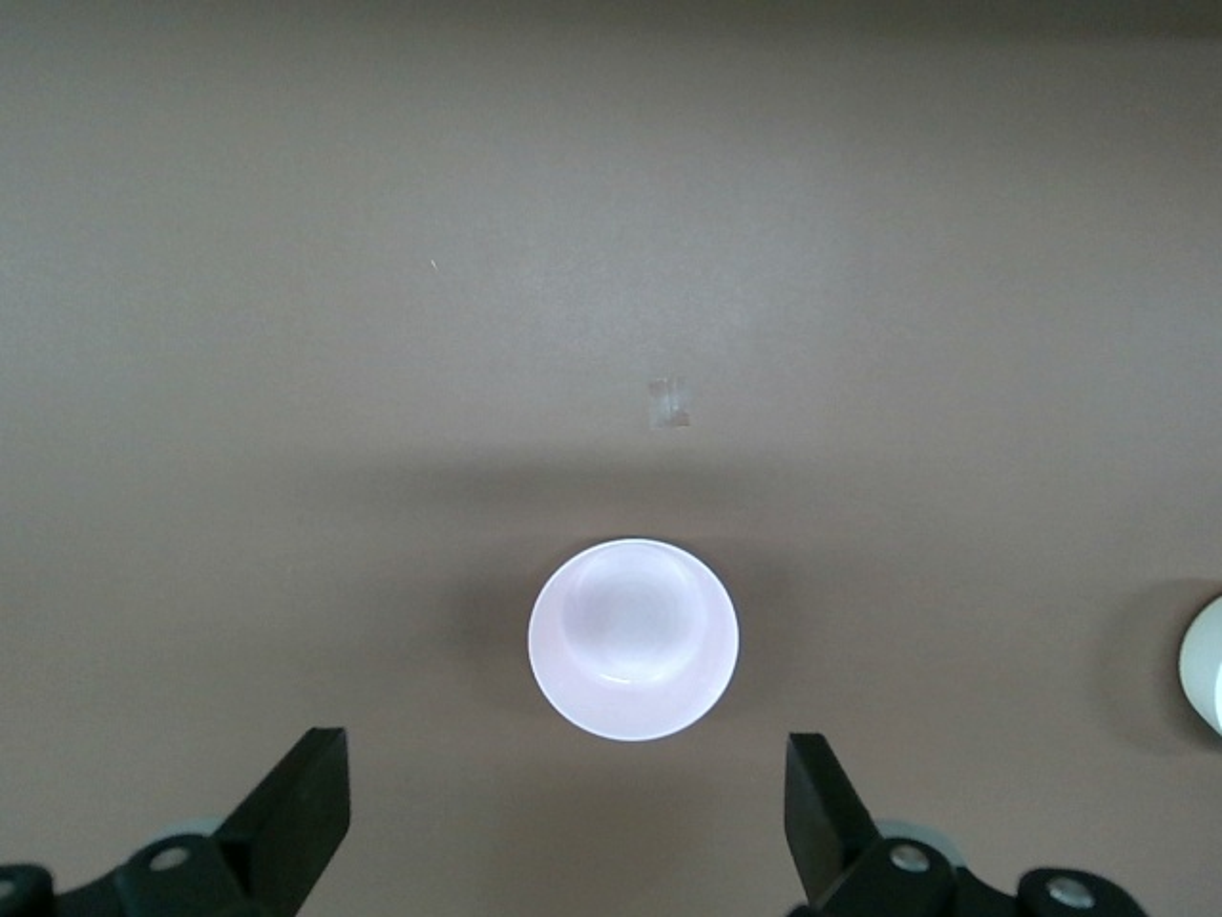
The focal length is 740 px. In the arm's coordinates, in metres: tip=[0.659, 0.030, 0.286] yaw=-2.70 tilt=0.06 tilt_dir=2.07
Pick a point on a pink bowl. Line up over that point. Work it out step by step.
Pink bowl: at (632, 639)
Spot straight below the gripper: (598, 497)
Offset right in the picture ≈ 0.020 m
Offset up in the picture ≈ -0.090 m
Picture right, in the arm's axes = (cos(yaw), sin(yaw)) = (cos(-2.70), sin(-2.70)) = (-0.904, -0.427)
Picture up, in the arm's axes = (-sin(yaw), cos(yaw)) = (0.427, -0.904)
Move = offset right × picture right + offset up × picture up = 0.020 × (-0.904, -0.427) + (-0.090) × (0.427, -0.904) = (-0.057, 0.073) m
Target = tip + move = (0.659, 0.030) + (-0.057, 0.073) = (0.602, 0.103) m
Distance to move = √((-0.057)² + 0.073²) = 0.093 m
Lined up already (within 0.02 m)? 0.093 ≥ 0.02, so no
